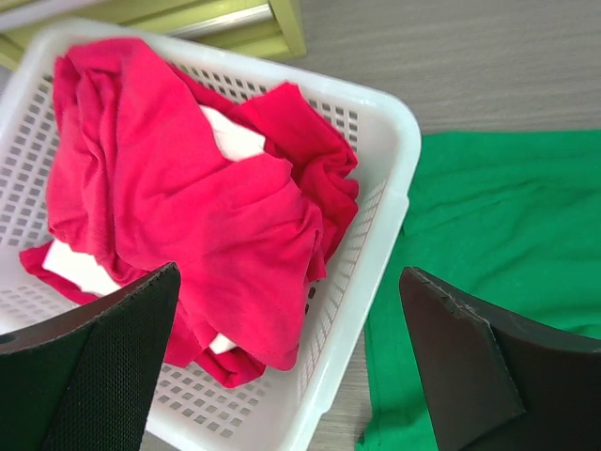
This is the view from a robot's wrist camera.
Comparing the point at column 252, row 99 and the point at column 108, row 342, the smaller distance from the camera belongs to the point at column 108, row 342.
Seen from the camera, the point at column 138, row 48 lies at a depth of 0.286m.
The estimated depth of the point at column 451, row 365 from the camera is 0.104m.
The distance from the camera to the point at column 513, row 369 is 0.075m.
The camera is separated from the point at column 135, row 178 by 0.272m.
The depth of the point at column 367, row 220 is 0.254m.
